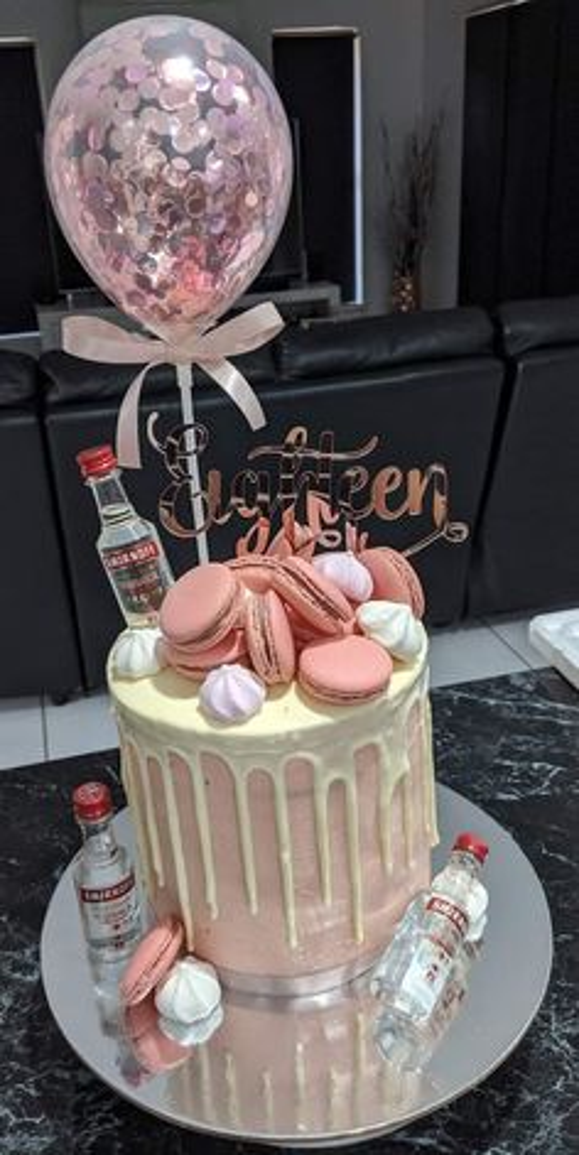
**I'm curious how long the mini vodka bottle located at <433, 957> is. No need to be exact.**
Approximately 11 centimeters.

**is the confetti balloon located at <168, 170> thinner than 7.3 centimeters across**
No.

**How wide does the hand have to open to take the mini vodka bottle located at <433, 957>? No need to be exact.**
Approximately 4 centimeters.

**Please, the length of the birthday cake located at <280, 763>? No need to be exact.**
Approximately 19 centimeters.

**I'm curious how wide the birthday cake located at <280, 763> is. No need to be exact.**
Approximately 14 centimeters.

